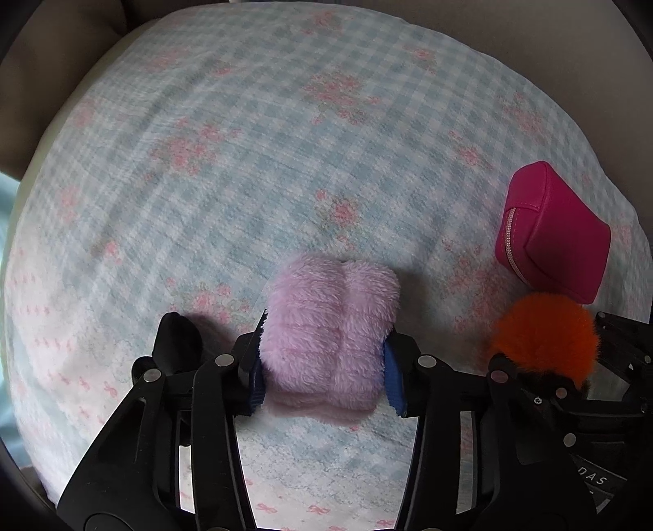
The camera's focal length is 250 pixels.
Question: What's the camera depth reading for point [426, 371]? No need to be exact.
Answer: 7 cm.

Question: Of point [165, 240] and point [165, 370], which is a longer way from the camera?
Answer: Point [165, 240].

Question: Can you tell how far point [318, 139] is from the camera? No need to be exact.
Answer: 13 cm.

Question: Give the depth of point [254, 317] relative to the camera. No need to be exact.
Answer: 12 cm.

